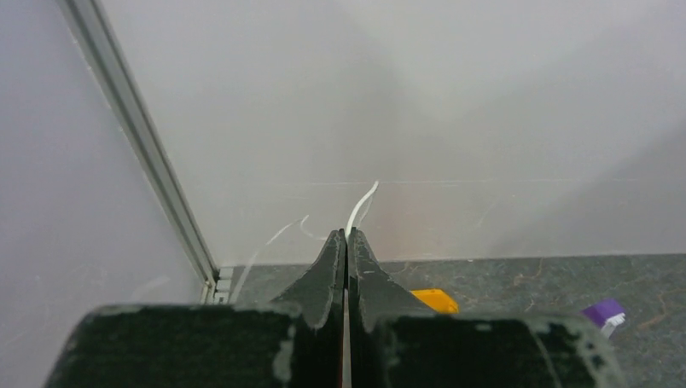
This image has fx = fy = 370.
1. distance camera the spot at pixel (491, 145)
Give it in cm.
That's 59.1 cm.
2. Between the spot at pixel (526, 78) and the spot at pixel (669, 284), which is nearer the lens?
The spot at pixel (526, 78).
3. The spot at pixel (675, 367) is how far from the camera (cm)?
It's roughly 65.2 cm from the lens.
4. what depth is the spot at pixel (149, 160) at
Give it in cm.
That's 56.9 cm.
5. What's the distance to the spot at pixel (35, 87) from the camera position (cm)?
Depth: 37.3 cm.
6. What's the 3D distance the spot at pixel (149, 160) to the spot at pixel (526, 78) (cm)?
Straight line: 57.0 cm.
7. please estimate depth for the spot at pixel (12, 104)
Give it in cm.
34.6 cm, roughly.
